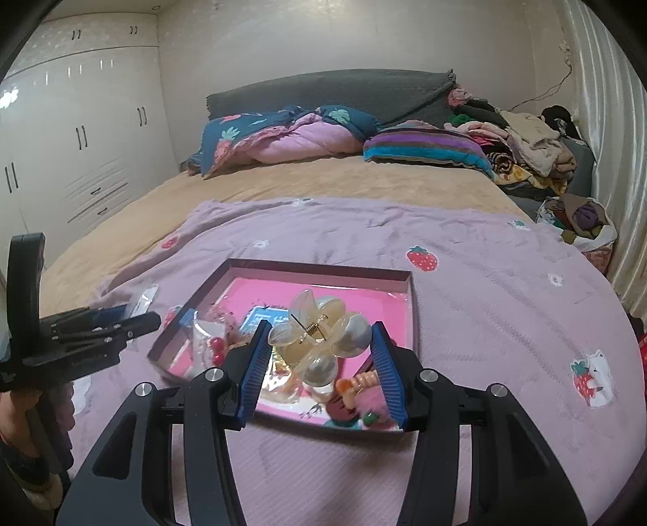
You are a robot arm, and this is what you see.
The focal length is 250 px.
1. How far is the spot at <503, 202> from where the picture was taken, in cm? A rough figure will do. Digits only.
62
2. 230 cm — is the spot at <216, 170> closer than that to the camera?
yes
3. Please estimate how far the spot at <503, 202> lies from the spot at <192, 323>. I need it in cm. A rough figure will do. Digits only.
87
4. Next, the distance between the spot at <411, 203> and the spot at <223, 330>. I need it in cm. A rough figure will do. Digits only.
58
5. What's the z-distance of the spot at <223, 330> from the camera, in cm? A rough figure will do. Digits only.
27
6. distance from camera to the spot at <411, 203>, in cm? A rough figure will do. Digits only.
64
